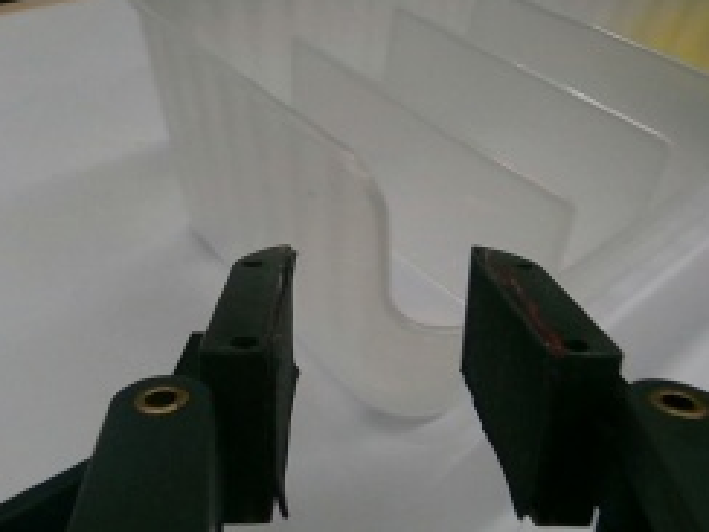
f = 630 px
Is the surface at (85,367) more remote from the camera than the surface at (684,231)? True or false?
false
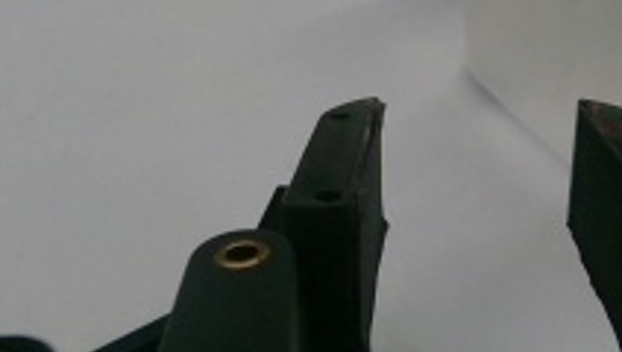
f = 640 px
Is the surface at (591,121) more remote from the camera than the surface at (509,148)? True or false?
false
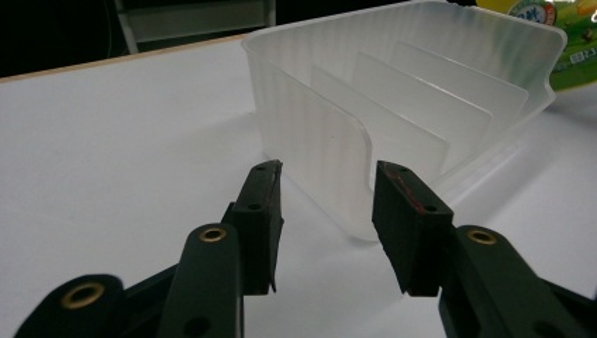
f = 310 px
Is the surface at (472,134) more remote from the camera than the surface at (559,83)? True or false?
false
